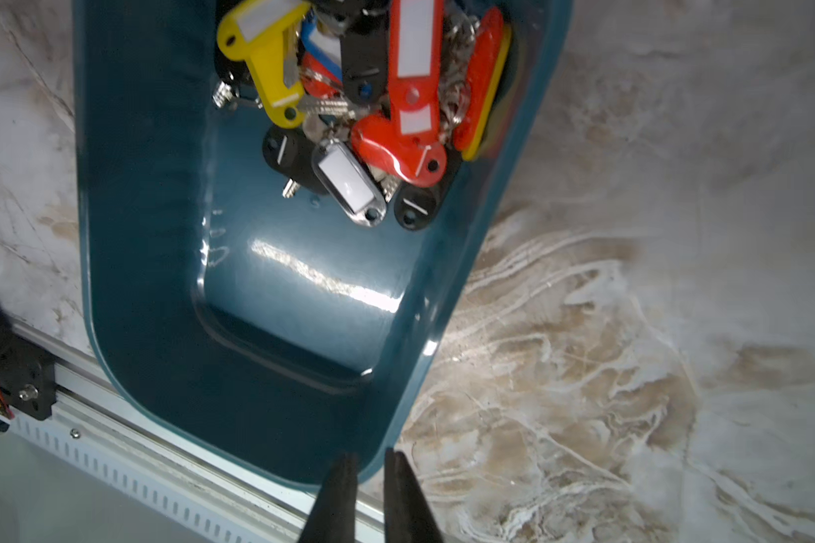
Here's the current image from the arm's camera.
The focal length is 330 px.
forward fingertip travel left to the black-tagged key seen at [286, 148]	12.7cm.
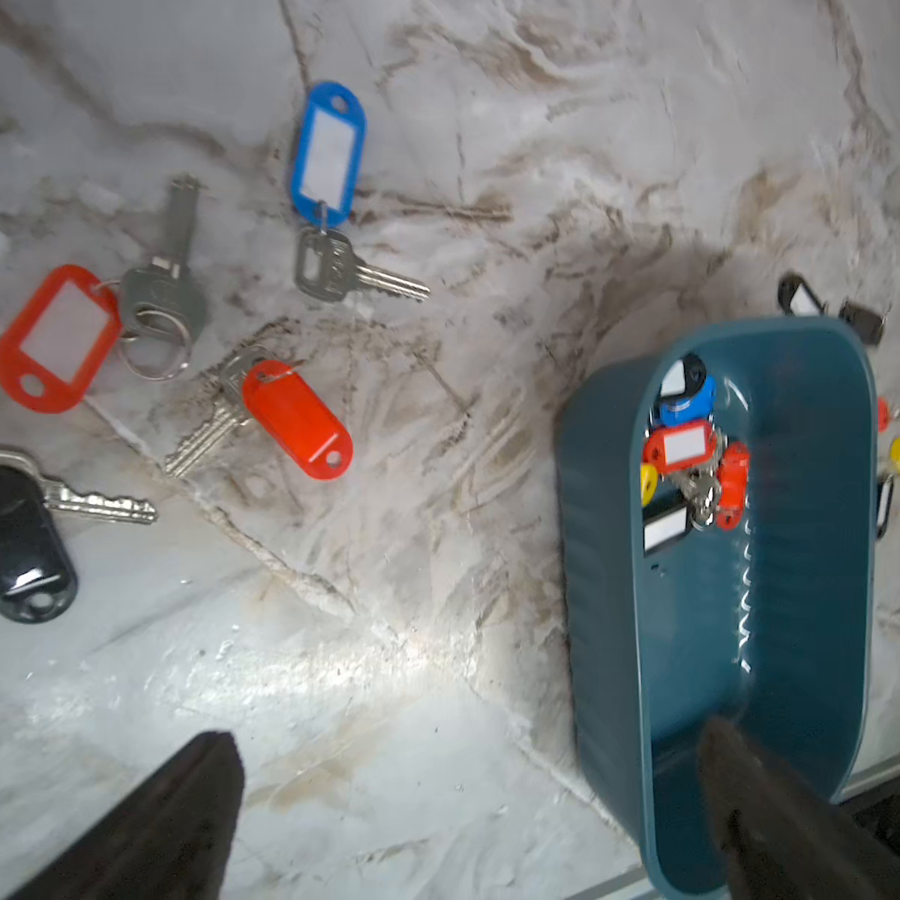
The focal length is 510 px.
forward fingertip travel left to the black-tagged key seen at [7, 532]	6.5cm.
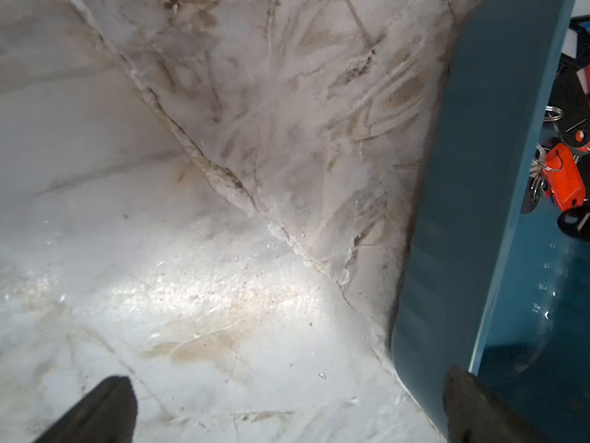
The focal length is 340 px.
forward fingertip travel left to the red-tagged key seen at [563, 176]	12.9cm.
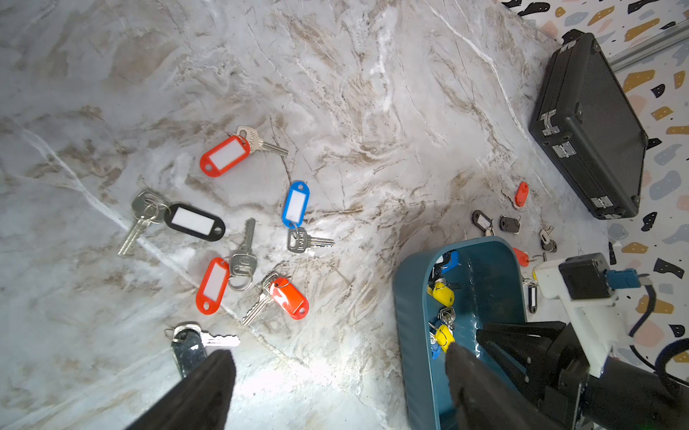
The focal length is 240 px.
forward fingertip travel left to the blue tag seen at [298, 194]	17.7cm.
